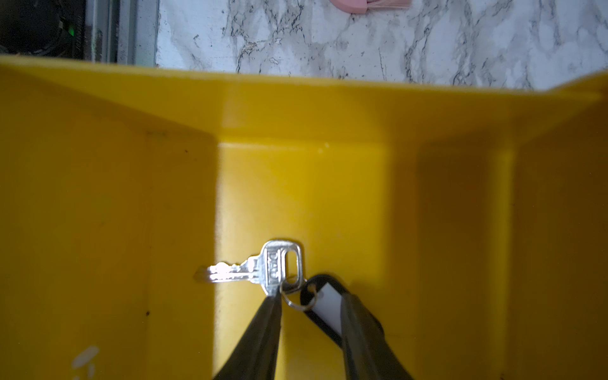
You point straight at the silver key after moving 0.8 inches to the left and 0.4 inches up.
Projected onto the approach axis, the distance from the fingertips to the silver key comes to 0.5 inches.
